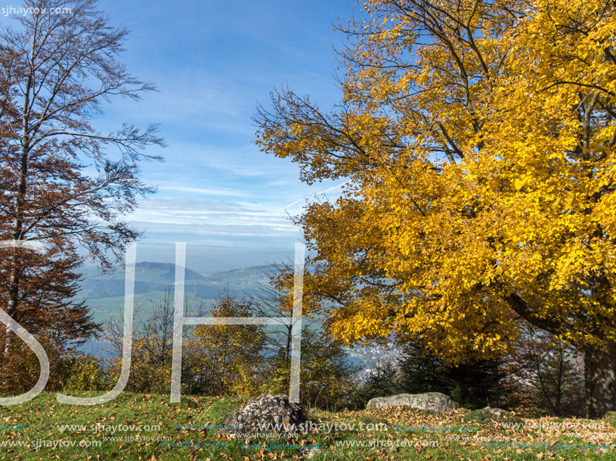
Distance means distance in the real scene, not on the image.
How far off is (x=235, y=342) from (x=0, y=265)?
8.34 metres

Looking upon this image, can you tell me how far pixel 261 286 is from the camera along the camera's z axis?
1668 centimetres

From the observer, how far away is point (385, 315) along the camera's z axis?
29.4 feet

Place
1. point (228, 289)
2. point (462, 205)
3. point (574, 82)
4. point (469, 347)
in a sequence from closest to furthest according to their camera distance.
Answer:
point (574, 82) → point (462, 205) → point (469, 347) → point (228, 289)

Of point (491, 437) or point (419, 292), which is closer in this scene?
point (491, 437)

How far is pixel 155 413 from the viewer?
7.66 meters

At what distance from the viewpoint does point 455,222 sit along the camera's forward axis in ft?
24.0

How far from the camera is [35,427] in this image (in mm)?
6541

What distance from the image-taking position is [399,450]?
595 centimetres

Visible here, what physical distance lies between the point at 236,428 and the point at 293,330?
836 centimetres

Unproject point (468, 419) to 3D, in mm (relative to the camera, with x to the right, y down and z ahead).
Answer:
(3701, 4361, 8014)

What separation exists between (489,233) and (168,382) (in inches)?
447

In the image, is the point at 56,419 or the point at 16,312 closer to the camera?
the point at 56,419

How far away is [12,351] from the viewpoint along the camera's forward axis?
9.93 m

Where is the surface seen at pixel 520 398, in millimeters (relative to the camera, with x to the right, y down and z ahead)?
(10393, 8243, 16988)

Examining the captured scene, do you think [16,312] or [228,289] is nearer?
[16,312]

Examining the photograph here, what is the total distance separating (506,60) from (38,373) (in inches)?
624

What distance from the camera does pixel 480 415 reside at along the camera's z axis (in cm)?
812

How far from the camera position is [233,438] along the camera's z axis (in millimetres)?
5986

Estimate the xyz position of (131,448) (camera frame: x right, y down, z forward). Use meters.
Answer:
(-2.95, 3.65, 5.79)

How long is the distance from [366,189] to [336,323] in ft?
11.9

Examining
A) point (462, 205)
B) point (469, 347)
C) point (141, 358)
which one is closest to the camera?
point (462, 205)

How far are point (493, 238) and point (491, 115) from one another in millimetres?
2732
